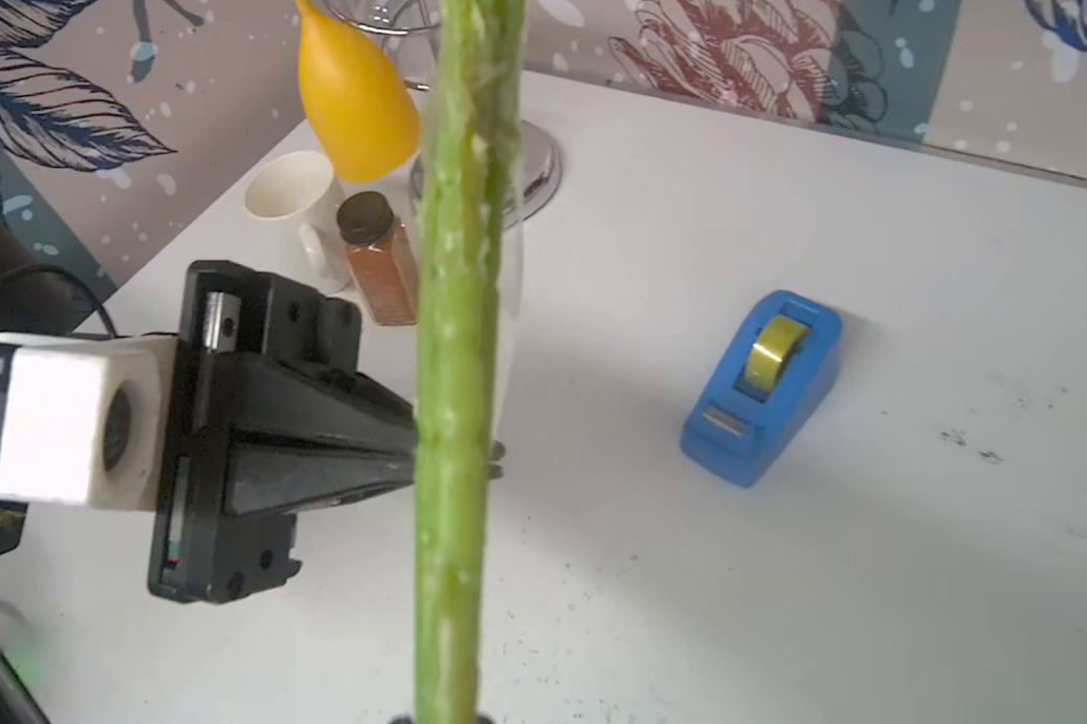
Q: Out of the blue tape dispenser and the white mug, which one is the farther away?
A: the white mug
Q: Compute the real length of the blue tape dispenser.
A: around 12.3 cm
